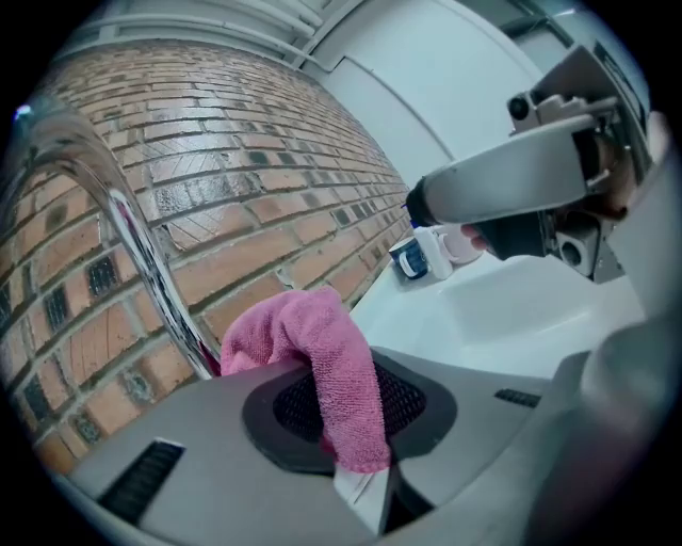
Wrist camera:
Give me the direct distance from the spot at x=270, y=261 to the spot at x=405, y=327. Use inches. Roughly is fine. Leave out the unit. 10
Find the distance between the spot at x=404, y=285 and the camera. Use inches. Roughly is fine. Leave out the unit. 15
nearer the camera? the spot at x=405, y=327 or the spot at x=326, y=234 spot at x=405, y=327
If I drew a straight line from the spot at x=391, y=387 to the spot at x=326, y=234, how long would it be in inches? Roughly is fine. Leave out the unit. 12
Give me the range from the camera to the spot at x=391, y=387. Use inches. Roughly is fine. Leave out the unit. 3
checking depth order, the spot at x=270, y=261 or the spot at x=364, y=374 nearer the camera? spot at x=364, y=374
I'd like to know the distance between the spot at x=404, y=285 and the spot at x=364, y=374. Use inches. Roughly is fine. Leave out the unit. 14
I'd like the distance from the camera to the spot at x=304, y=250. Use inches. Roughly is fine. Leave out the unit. 11
